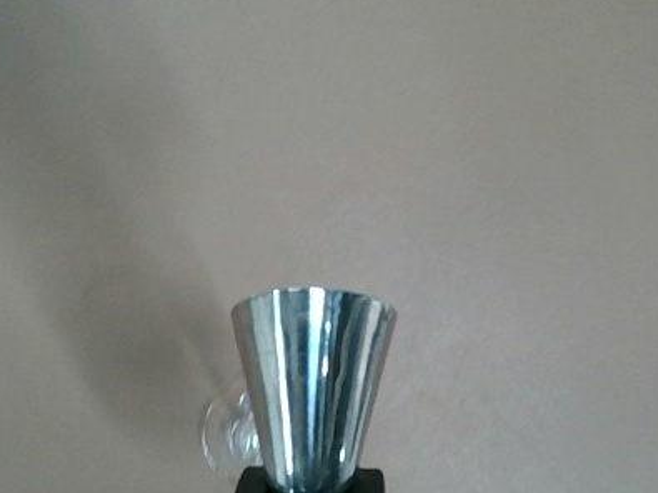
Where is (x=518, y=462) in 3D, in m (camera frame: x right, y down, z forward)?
(0.117, 0.133, 0.384)

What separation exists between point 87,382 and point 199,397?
0.059 metres

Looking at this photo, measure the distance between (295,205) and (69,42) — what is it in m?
0.132

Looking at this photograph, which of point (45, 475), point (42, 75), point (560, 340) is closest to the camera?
point (42, 75)

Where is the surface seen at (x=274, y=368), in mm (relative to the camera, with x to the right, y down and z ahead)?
(-12, 27, 142)

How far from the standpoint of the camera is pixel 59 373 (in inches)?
13.36

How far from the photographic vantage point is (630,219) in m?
0.367

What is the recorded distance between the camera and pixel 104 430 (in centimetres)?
34.7

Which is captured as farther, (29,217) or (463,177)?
(463,177)

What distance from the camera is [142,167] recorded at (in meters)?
0.328

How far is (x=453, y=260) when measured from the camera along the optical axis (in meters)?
0.357

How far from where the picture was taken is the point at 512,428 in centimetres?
38.0

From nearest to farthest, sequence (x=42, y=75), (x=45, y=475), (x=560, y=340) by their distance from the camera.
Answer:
(x=42, y=75), (x=45, y=475), (x=560, y=340)

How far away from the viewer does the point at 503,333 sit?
369mm

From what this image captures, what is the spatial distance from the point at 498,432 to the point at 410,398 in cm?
6.1

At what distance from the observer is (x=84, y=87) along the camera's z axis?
12.54 inches

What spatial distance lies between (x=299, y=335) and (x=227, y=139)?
20.8cm

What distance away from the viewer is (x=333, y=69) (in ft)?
1.090

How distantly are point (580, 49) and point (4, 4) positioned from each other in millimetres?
287

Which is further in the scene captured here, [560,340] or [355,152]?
[560,340]

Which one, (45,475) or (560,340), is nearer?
(45,475)

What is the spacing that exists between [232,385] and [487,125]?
0.646ft

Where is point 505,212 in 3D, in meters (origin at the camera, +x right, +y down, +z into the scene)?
(0.098, -0.018, 0.357)
